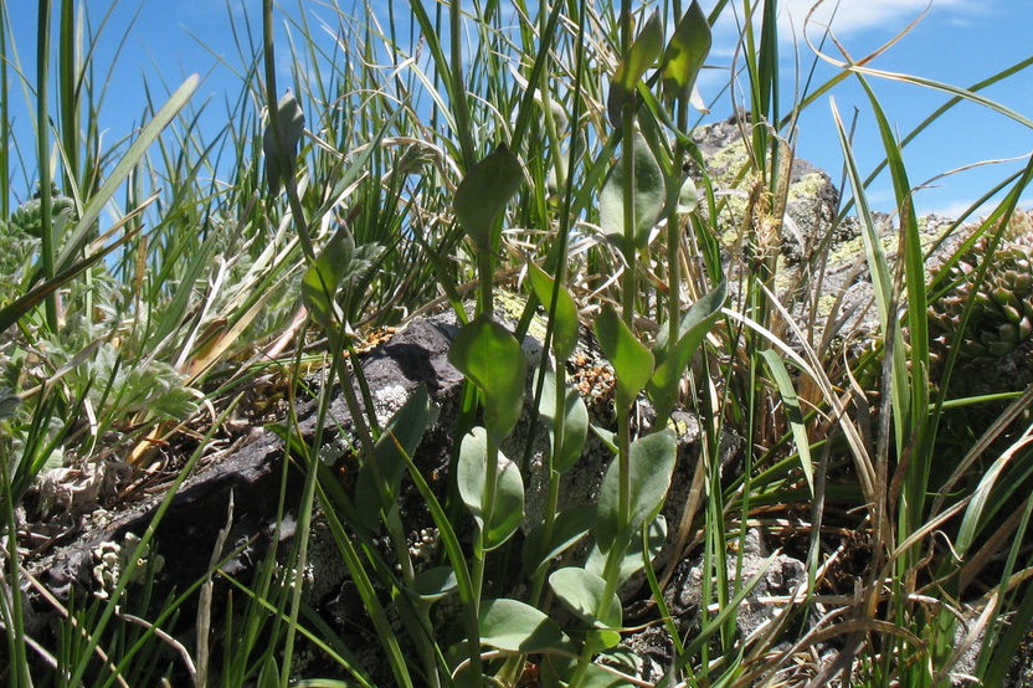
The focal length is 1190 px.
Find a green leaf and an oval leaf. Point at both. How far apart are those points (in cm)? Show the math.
Green leaf: pixel (391, 457), depth ≈ 18.0 cm
Oval leaf: pixel (641, 493), depth ≈ 18.2 cm
Offset across the image ≈ 3.8 cm
Depth offset = 18.2 − 18.0 = 0.2 cm
Total distance = √(offset across the image² + depth offset²) = √(3.8² + 0.2²) = 3.8 cm
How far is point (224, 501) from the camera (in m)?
0.199
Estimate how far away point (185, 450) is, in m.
0.231
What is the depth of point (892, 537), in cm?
18.9
